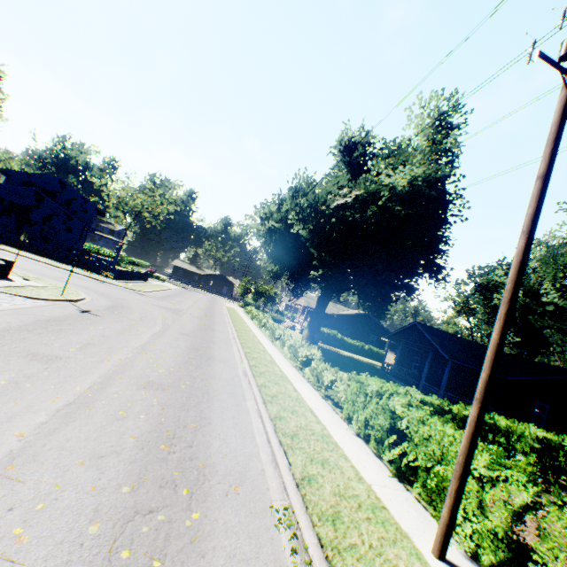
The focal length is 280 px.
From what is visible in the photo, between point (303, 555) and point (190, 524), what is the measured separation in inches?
65.1

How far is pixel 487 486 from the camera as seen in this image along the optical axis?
5.11m

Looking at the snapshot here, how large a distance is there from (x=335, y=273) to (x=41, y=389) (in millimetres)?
21624

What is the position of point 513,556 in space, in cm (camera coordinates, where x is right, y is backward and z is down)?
(356, -439, 424)

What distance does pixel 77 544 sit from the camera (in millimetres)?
3113

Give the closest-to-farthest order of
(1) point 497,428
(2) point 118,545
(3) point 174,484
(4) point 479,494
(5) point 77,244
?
(2) point 118,545, (3) point 174,484, (4) point 479,494, (1) point 497,428, (5) point 77,244

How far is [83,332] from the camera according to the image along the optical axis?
1006 centimetres

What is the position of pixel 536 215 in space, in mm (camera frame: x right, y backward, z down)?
(4579, -5133, -1227)

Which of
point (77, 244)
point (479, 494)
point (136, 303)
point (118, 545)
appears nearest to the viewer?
point (118, 545)

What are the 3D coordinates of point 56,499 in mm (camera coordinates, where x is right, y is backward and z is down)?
(-2841, -3545, 2697)

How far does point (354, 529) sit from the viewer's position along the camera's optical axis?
4703mm

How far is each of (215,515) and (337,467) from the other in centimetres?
341

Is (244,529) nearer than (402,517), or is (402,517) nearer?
(244,529)

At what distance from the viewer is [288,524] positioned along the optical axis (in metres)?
4.43

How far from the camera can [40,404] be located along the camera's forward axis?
5277 mm

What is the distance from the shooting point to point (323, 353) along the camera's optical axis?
29594 mm

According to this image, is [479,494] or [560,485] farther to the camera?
[560,485]

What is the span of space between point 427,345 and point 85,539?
25.0 metres

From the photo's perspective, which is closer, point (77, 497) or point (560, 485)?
point (77, 497)

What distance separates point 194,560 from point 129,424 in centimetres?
302

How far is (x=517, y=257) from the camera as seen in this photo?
512cm

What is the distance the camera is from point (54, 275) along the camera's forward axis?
20.2 m

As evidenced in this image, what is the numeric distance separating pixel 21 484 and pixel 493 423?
44.7ft
